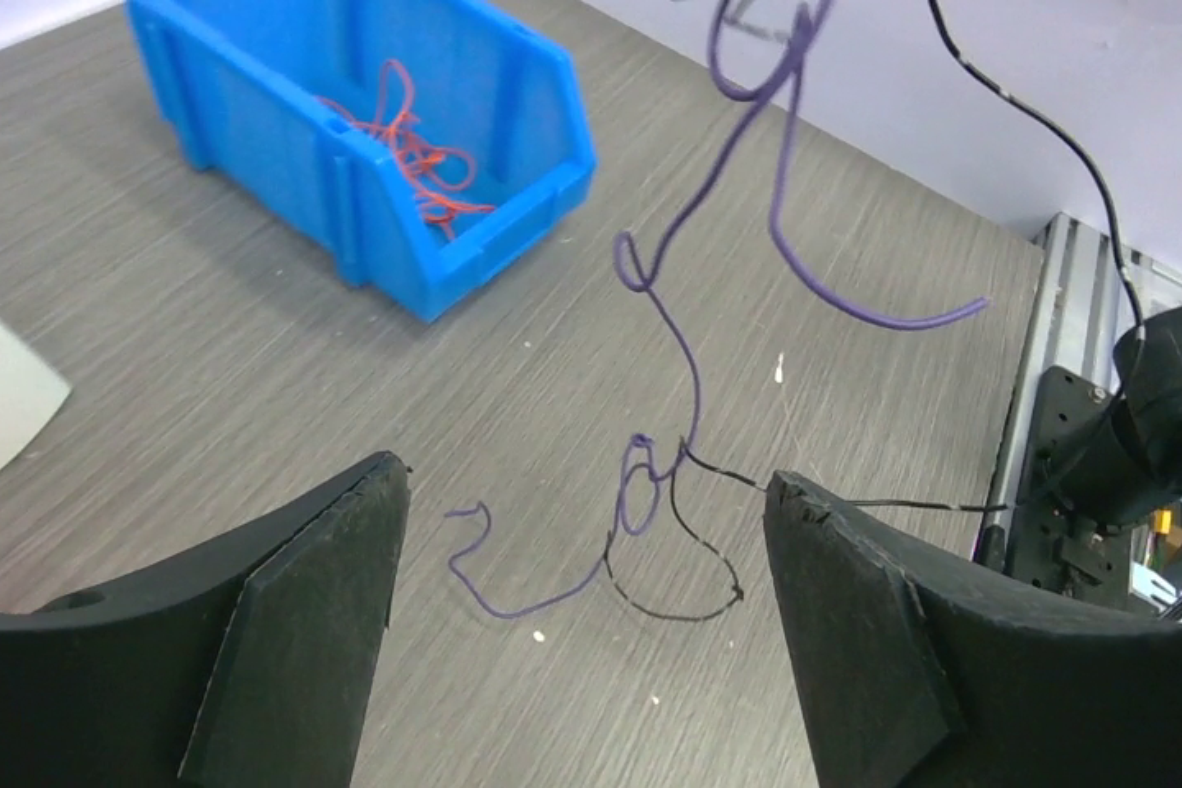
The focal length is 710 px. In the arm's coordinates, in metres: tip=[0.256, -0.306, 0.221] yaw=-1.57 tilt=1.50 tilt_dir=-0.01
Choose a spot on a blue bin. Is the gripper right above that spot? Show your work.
Blue bin: pixel (243, 58)
Going straight down, the gripper lands at: (501, 708)
Error right in the picture ≈ -0.160 m
Error up in the picture ≈ 0.269 m
Picture right, in the arm's axes = (cos(yaw), sin(yaw)) = (cos(-1.57), sin(-1.57)) = (0.001, -1.000)
Picture up, in the arm's axes = (-sin(yaw), cos(yaw)) = (1.000, 0.001)
Move = error right · picture right + error up · picture up = -0.160 · (0.001, -1.000) + 0.269 · (1.000, 0.001) = (0.269, 0.160) m
New position = tip + move = (0.256, -0.306) + (0.269, 0.160) = (0.525, -0.146) m
Distance to move = √(0.269² + 0.160²) = 0.313 m
Lined up (within 0.02 m)? 0.313 ≥ 0.02, so no
